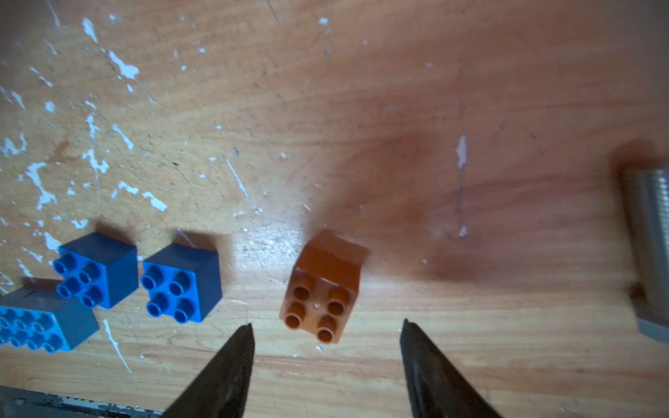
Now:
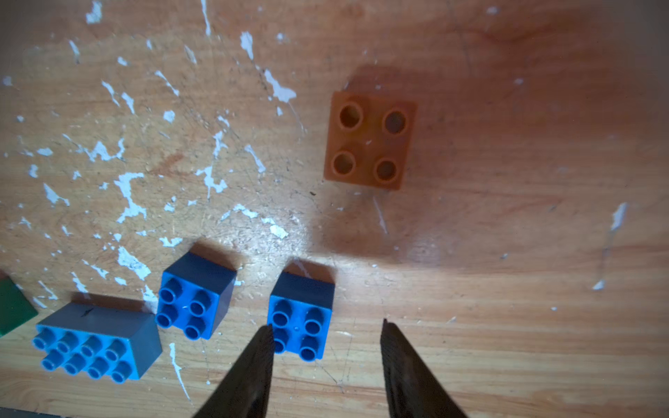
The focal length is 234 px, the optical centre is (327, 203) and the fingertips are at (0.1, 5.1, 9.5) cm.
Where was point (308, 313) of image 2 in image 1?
[175, 276]
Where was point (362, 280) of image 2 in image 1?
[240, 246]
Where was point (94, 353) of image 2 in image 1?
[27, 327]
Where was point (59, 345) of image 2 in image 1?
[1, 321]
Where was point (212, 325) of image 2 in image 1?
[110, 296]
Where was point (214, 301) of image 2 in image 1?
[102, 271]
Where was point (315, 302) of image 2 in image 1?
[183, 267]
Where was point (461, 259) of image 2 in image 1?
[321, 216]
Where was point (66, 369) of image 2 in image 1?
[12, 342]
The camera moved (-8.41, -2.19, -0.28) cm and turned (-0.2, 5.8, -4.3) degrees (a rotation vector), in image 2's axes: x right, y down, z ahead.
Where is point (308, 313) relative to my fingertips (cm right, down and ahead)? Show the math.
Same point in image 1: (175, 276)
Lens distortion: small
With the camera's turn undone = (175, 276) rotated by (0.2, -5.8, 4.3) degrees = (133, 267)
Disparity in x = 133 - 308 = -175 px
Pixels from centre = 133 - 327 = -194 px
Depth = (focal length * move right - pixels from centre * move ahead) / disparity = (234 * (-8.41) - (-194) * (-0.28)) / (-175) = (-1967.94 - 54.32) / (-175) = -2022.26 / (-175) = 11.6 cm
Right of the camera ≈ -0.9 cm
Down from the camera ≈ 5.0 cm
Offset = (right, down, depth) - fingertips = (-0.9, 5.0, 11.6) - (0.1, 5.1, 9.5) = (-1.0, -0.1, 2.1) cm
Is that point where the fingertips would close? no
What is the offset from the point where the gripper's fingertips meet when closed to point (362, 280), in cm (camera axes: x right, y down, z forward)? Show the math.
Same point in image 1: (240, 246)
Lens distortion: small
With the camera's turn undone = (240, 246) rotated by (0.2, -5.8, 4.3) degrees = (209, 239)
Disparity in x = 209 - 362 = -153 px
Pixels from centre = 209 - 327 = -118 px
Depth = (focal length * move right - pixels from centre * move ahead) / disparity = (234 * (-8.41) - (-118) * (-0.28)) / (-153) = (-1967.94 - 33.04) / (-153) = -2000.98 / (-153) = 13.1 cm
Right of the camera ≈ 2.0 cm
Down from the camera ≈ 4.0 cm
Offset = (right, down, depth) - fingertips = (2.0, 4.0, 13.1) - (0.1, 5.1, 9.5) = (1.9, -1.1, 3.6) cm
Is that point where the fingertips would close? no
